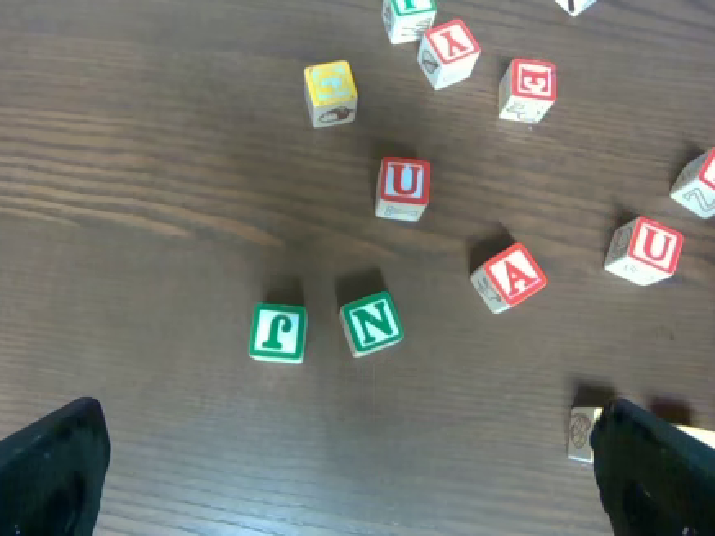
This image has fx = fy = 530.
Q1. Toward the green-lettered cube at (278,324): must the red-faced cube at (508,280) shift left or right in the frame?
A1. left

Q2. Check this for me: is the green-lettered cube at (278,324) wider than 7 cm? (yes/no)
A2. No.

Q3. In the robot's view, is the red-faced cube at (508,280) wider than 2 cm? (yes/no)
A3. Yes.

